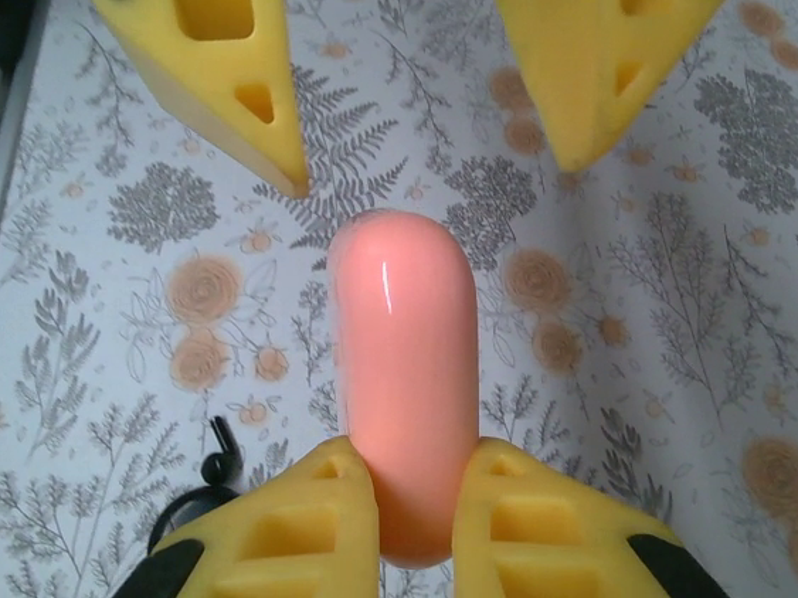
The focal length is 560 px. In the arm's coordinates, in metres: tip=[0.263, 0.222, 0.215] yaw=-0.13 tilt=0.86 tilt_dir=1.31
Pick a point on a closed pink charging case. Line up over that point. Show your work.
Closed pink charging case: pixel (404, 349)
Spot straight below the gripper: (413, 474)
Error right in the picture ~ -0.005 m
Error up in the picture ~ 0.015 m
Picture right, in the arm's axes = (cos(yaw), sin(yaw)) = (cos(-0.13), sin(-0.13)) = (0.992, -0.130)
Picture up, in the arm's axes = (-sin(yaw), cos(yaw)) = (0.130, 0.992)
Move = error right * picture right + error up * picture up = -0.005 * (0.992, -0.130) + 0.015 * (0.130, 0.992) = (-0.003, 0.016) m
New position = tip + move = (0.263, 0.222) + (-0.003, 0.016) = (0.260, 0.238) m
Distance to move = sqrt((-0.003)**2 + 0.016**2) = 0.016 m
Lined up to begin with (within 0.02 m)? 0.016 < 0.02, so yes
